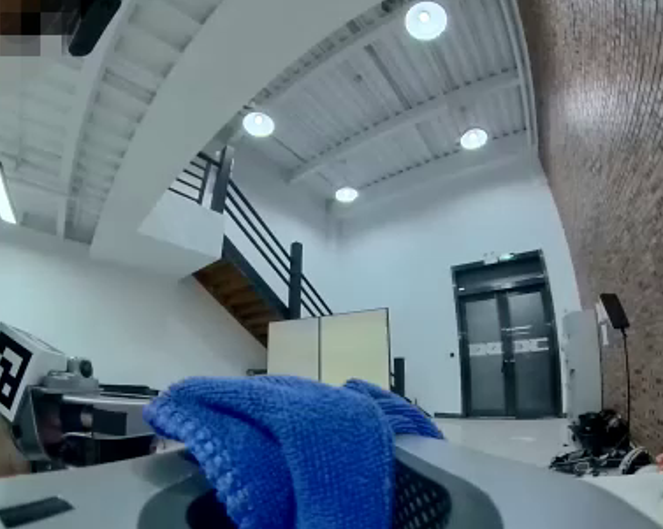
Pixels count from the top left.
point (312, 264)–point (146, 167) distance (feet): 16.5
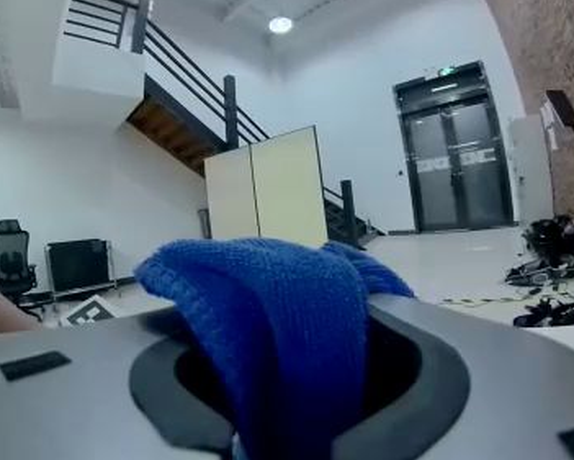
point (332, 15)–point (383, 210) distance (feet): 15.9
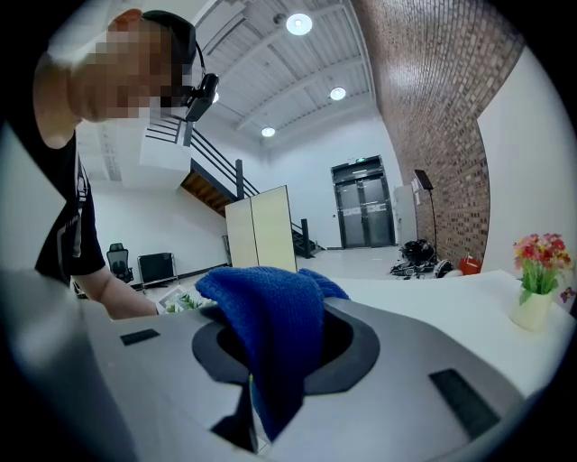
point (281, 128)–point (368, 170) distance (feet): 14.6
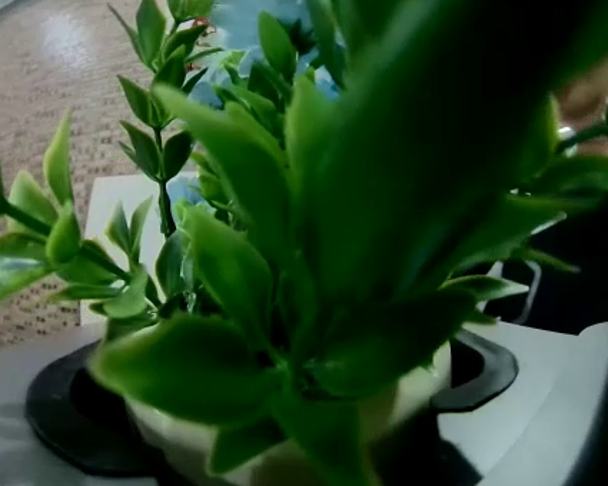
point (90, 153)–point (97, 95) distance (feet): 1.8
